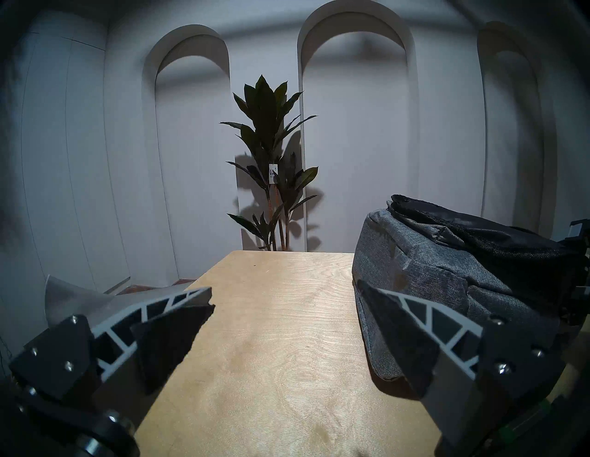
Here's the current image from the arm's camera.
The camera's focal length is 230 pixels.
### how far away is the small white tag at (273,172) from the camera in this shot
143.3 cm.

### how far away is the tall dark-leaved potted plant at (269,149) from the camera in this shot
141.1 cm.

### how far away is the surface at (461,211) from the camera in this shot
146.8 cm.

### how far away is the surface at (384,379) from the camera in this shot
22.1 cm.

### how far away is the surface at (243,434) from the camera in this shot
18.6 cm.

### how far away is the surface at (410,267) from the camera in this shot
20.5 cm.

